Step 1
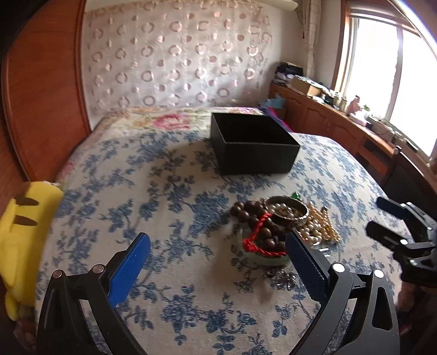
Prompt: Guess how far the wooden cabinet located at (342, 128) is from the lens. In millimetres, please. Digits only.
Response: 1100

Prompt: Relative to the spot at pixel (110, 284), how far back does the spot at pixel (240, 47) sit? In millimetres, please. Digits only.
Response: 1463

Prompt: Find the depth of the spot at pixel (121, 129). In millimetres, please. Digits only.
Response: 931

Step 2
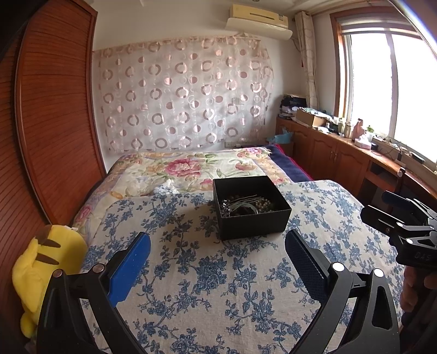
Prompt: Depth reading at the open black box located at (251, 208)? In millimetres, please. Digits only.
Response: 323

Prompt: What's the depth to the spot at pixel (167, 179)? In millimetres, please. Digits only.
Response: 1075

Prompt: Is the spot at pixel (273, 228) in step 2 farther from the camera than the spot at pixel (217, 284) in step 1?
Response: yes

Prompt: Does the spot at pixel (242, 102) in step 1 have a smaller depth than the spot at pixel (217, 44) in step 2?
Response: no

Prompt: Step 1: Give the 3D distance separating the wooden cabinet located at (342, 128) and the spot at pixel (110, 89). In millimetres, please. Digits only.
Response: 2498

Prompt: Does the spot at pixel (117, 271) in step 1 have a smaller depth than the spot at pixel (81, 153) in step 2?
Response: yes

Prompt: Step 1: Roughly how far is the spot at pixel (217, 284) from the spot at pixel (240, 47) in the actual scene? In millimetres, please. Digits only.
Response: 2266

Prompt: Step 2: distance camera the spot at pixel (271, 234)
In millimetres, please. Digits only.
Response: 300

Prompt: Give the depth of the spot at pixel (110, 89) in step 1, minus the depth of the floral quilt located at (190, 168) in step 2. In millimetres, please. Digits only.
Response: 283

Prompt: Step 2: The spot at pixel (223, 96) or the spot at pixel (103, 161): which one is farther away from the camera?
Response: spot at pixel (223, 96)

